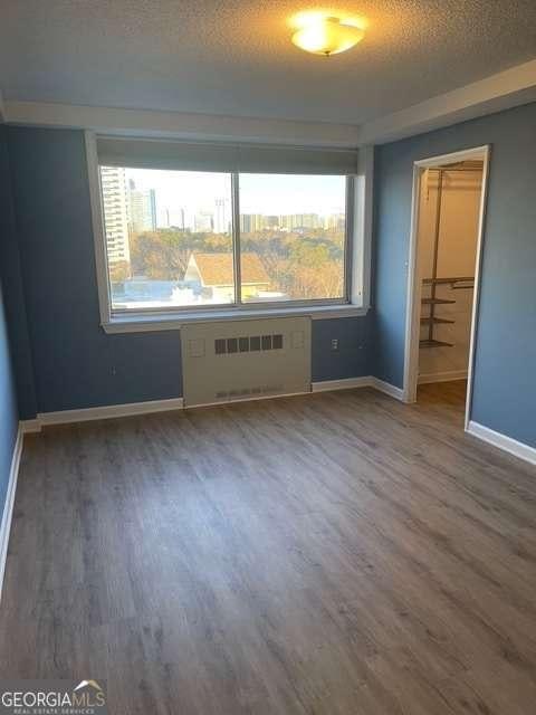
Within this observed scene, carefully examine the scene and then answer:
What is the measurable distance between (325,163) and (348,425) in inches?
96.9

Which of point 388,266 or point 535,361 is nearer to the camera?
point 535,361

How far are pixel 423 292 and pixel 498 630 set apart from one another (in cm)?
385

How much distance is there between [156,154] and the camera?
4270 millimetres

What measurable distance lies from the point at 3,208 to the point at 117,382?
5.30 ft

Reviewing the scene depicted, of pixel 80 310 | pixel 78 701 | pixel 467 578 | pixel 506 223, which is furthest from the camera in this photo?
pixel 80 310

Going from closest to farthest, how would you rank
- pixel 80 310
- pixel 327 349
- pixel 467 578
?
pixel 467 578 → pixel 80 310 → pixel 327 349

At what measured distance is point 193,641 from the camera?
1977 millimetres

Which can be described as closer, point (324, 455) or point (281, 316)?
point (324, 455)

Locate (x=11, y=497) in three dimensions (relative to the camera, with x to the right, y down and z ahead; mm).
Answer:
(-1517, 829, 3039)

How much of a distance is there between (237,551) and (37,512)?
1236 mm

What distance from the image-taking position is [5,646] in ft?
6.44

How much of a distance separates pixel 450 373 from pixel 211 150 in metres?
3.32

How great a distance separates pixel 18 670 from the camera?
1852mm

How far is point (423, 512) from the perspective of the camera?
288 cm

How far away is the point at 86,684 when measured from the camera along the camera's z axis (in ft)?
5.88

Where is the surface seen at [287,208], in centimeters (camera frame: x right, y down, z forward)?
(19, -143, 493)

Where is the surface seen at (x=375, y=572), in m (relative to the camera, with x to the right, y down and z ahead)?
(0.50, 0.99, 2.38)

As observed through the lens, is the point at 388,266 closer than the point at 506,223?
No

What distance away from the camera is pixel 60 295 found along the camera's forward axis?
4156 millimetres

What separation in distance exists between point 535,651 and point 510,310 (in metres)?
2.29

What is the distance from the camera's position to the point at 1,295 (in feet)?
12.0

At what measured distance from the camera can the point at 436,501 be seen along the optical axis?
9.86 ft
